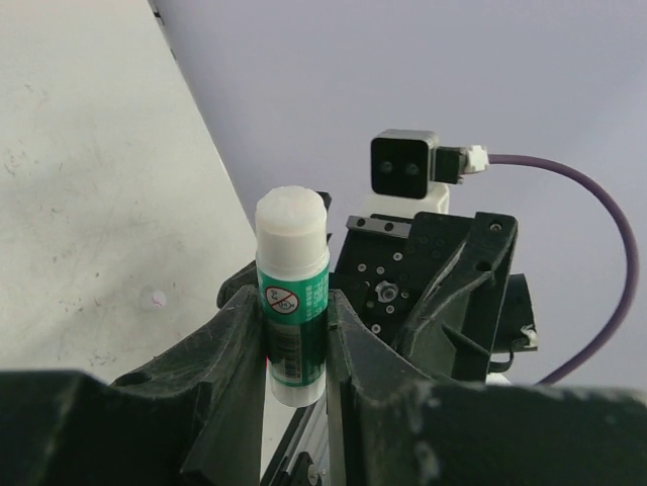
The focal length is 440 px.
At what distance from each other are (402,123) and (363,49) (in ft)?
0.40

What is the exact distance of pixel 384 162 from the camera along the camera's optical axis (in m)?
0.30

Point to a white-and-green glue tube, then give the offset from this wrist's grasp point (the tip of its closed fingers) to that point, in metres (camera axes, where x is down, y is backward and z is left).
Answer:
(292, 294), offset (-0.006, 0.036, -0.002)

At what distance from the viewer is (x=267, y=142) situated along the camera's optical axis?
2.421 ft

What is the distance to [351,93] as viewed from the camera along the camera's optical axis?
2.226 ft

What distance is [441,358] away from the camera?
209 mm

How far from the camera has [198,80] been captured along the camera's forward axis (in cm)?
72.8

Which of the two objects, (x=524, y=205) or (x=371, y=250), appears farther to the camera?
(x=524, y=205)

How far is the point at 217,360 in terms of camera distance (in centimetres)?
8.2

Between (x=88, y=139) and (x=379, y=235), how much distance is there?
36.4 cm

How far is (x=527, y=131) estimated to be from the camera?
64.2 cm

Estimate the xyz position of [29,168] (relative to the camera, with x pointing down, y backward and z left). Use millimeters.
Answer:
(-70, -400, 276)

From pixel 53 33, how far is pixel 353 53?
1.292 ft

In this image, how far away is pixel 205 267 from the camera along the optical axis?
0.59 m

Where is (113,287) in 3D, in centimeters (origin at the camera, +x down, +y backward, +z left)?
(4.6, -44.9, 21.9)

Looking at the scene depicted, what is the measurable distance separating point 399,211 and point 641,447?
272mm

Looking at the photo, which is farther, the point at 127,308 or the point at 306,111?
the point at 306,111

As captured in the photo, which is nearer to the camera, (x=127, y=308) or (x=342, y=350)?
(x=342, y=350)
